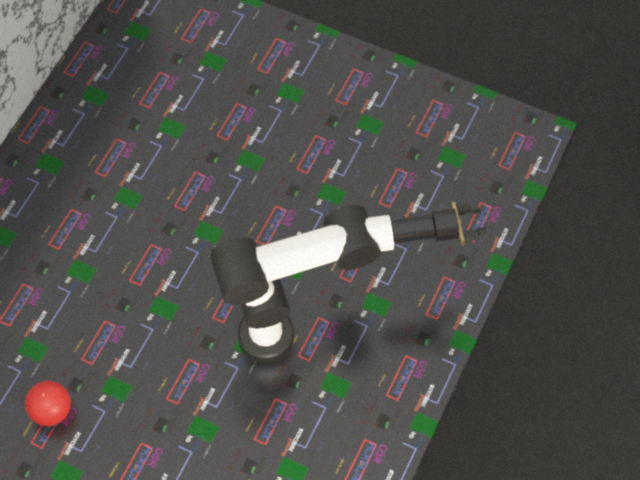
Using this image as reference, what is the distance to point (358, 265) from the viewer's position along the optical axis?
240.2cm

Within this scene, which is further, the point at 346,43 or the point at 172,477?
the point at 346,43

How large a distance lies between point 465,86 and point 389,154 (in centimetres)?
23.2

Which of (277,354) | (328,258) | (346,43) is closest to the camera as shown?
(328,258)

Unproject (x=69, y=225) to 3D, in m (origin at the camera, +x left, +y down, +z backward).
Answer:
(0.497, -0.029, -2.680)

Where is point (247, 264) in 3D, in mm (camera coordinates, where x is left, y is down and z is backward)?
(121, 41, -2249)

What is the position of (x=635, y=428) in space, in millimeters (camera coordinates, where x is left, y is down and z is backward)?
(-726, 434, -3106)

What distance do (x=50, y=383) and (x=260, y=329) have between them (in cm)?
39.5

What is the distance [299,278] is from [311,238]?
302mm

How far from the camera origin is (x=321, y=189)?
8.899 ft

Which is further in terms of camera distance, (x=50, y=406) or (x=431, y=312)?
(x=431, y=312)

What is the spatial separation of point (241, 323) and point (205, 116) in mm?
493

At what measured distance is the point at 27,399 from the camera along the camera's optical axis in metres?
2.45

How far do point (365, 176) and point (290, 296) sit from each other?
1.002 ft

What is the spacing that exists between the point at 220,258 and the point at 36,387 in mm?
461

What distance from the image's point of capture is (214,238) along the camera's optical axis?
2664 millimetres

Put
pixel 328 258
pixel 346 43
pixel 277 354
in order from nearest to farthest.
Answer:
pixel 328 258, pixel 277 354, pixel 346 43

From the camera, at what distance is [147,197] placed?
2708 millimetres

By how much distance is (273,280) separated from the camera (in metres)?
2.38

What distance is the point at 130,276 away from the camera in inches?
103.42

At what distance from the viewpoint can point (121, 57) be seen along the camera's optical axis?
2865mm

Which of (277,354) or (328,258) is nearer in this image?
(328,258)

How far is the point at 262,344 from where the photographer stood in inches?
98.97
